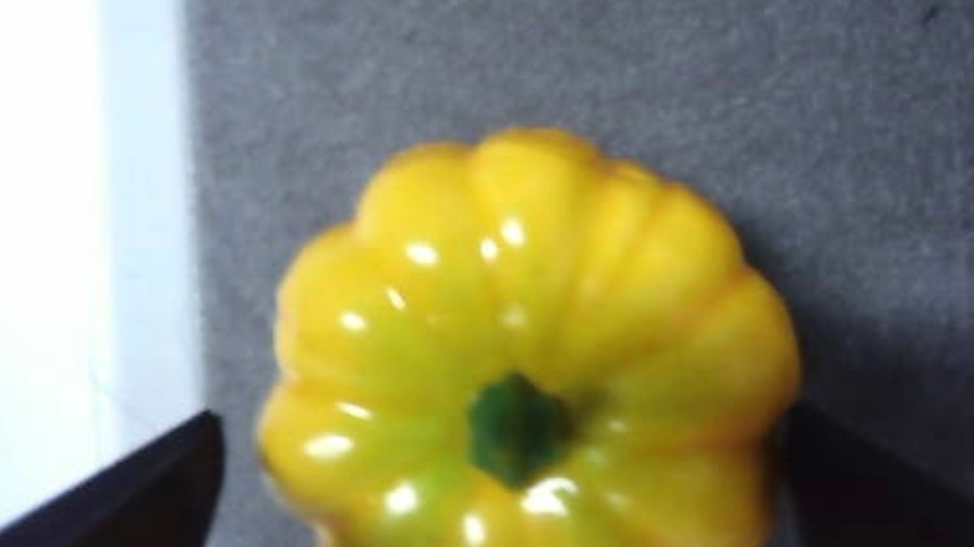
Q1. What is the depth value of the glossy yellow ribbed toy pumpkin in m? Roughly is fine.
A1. 0.11 m

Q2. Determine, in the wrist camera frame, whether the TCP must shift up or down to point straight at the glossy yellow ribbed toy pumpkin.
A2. Up

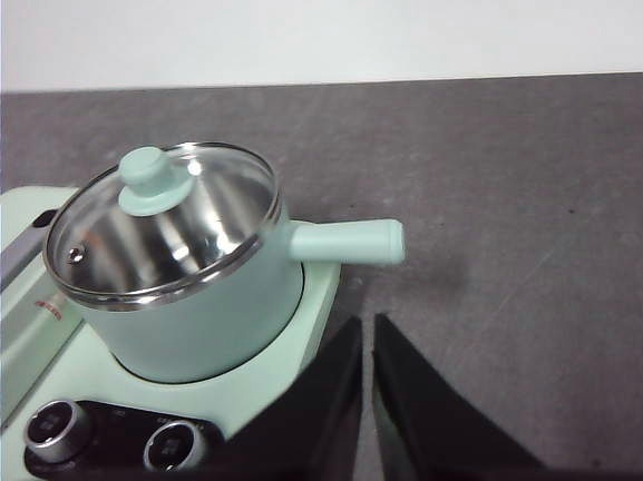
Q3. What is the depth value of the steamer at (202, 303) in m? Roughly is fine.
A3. 0.30 m

